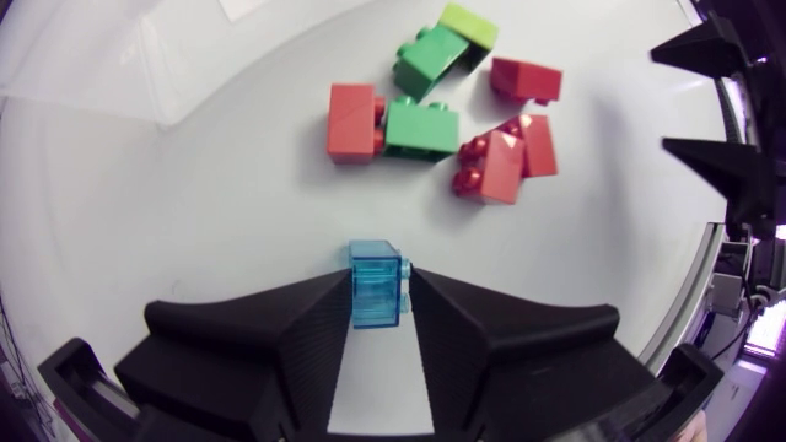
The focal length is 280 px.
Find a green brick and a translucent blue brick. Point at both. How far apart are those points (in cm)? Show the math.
Green brick: pixel (421, 127), depth ≈ 11.4 cm
Translucent blue brick: pixel (377, 263), depth ≈ 10.6 cm
Gap across the image ≈ 5.9 cm
Depth gap = 11.4 - 10.6 = 0.8 cm
Distance = √(gap across the image² + depth gap²) = √(5.9² + 0.8²) = 6.0 cm
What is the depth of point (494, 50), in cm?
15.3
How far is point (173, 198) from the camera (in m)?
0.13
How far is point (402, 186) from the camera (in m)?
0.14
